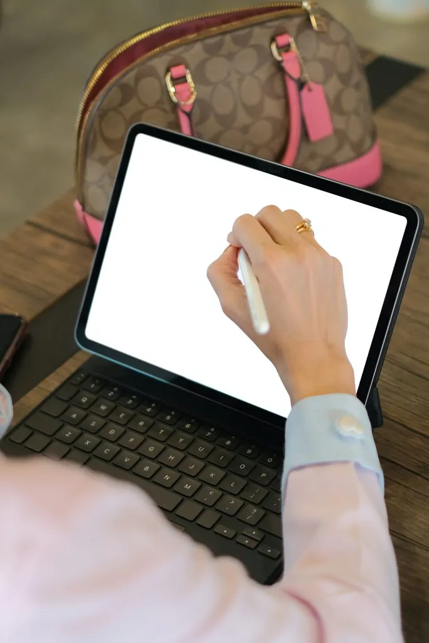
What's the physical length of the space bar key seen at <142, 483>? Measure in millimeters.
78 millimeters.
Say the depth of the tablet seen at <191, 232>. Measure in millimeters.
The tablet seen at <191, 232> sits about 979 millimeters away.
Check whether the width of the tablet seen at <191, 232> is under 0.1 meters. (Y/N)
N
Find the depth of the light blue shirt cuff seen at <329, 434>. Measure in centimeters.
Roughly 75.7 centimeters from the viewpoint.
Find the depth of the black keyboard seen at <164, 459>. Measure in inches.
That's 36.3 inches.
